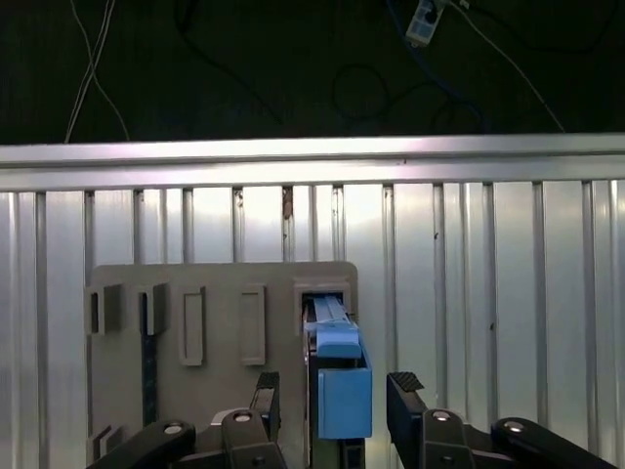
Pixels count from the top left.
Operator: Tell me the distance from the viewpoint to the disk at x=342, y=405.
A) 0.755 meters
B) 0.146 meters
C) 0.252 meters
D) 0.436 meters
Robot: B)
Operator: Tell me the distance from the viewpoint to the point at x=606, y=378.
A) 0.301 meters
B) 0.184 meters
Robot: A)
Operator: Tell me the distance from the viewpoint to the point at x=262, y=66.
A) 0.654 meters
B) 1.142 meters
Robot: B)
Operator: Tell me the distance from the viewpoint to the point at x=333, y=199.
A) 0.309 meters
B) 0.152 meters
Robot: A)
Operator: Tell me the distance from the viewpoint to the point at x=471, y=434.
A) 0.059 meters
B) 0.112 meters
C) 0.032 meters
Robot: B)
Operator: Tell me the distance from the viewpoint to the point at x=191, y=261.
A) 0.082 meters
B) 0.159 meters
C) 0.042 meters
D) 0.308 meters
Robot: D)
